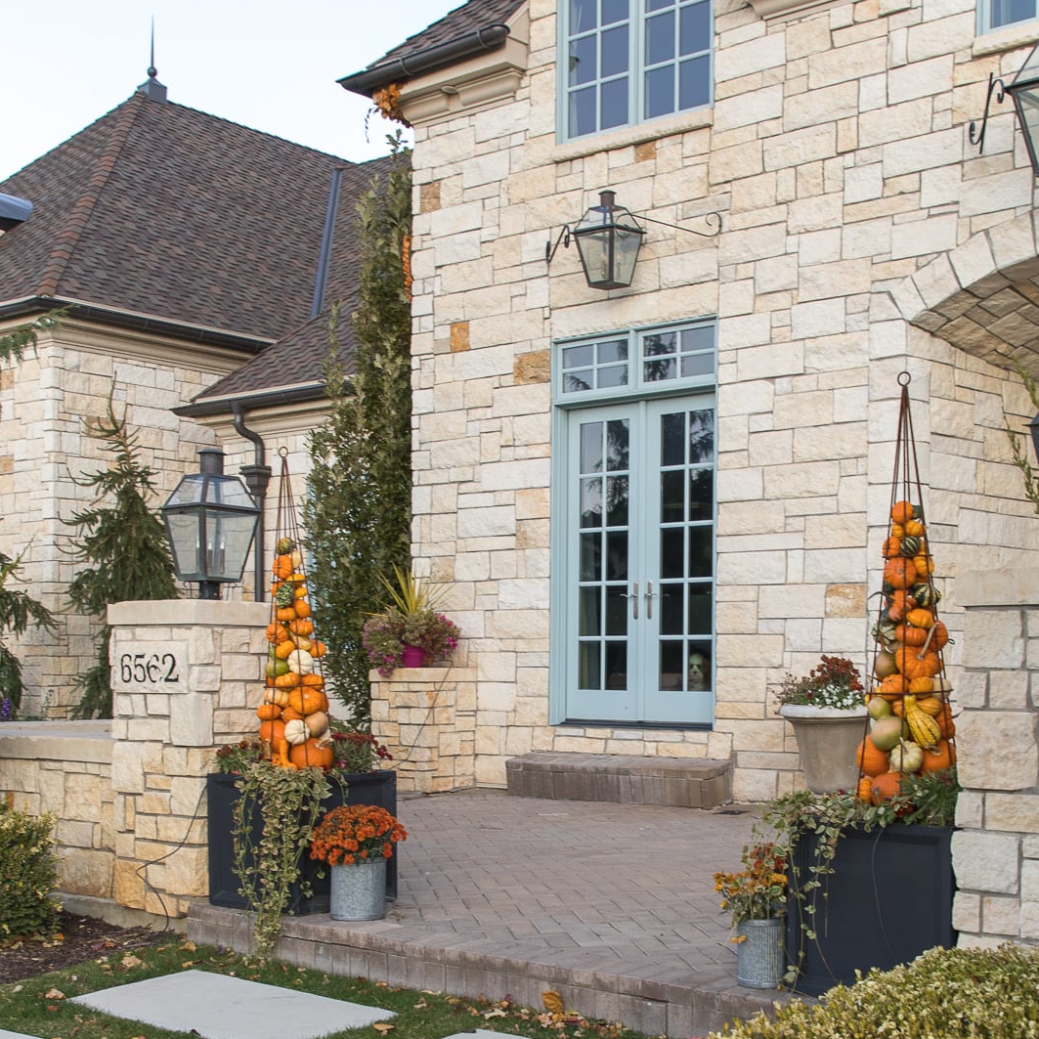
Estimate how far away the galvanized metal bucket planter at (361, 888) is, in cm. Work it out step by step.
Endpoints: (367, 859), (367, 921)
Real size ≈ 25.9 cm
Apparent size = 921 - 859 = 62 px
Focal length ≈ 1370 px
Distance = focal length × real size / apparent size = 1370 × 25.9 / 62 = 572.3 cm
